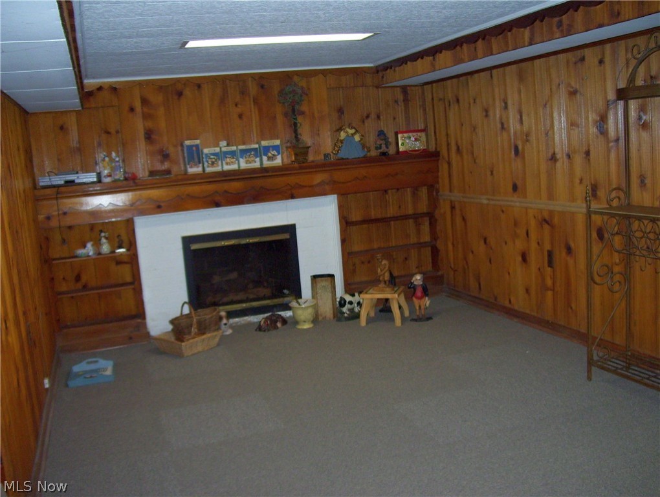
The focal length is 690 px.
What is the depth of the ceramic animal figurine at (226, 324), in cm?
556.7
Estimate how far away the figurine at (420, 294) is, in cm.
574.2
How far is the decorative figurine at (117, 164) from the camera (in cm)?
540.7
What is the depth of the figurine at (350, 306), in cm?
596.4
